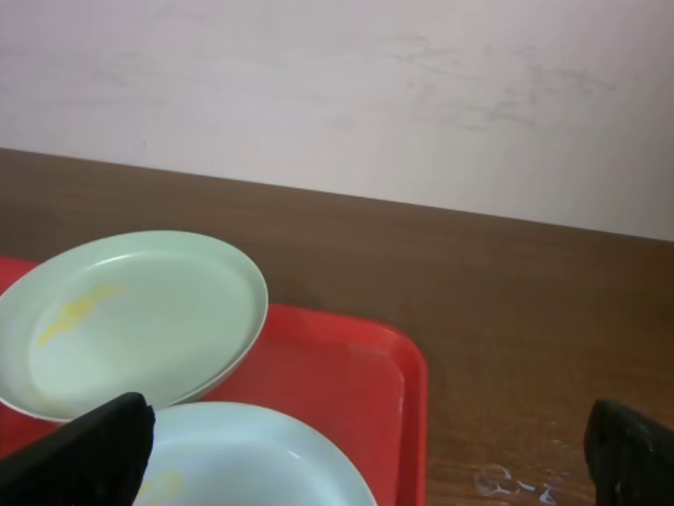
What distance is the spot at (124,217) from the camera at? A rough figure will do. Approximately 21in.
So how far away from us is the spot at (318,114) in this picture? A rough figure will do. Approximately 23in.
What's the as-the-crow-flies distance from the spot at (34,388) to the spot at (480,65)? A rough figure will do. Approximately 21in.
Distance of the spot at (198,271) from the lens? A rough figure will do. Approximately 16in.
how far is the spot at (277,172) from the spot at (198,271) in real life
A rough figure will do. Approximately 11in.
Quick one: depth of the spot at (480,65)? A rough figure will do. Approximately 21in.
